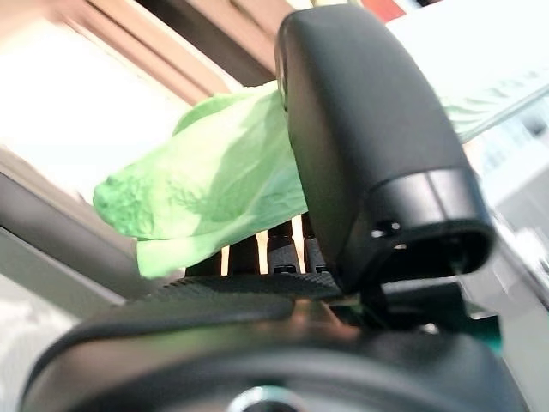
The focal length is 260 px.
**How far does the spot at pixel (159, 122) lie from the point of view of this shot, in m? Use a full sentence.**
Relative to the camera, the spot at pixel (159, 122) sits at a depth of 0.496 m.

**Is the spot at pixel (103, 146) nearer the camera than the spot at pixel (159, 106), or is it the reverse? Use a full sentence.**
In the depth comparison of the spot at pixel (103, 146) and the spot at pixel (159, 106), the closer one is the spot at pixel (103, 146).

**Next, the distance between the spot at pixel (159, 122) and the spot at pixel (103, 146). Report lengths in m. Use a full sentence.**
The actual distance between the spot at pixel (159, 122) and the spot at pixel (103, 146) is close to 0.109 m.

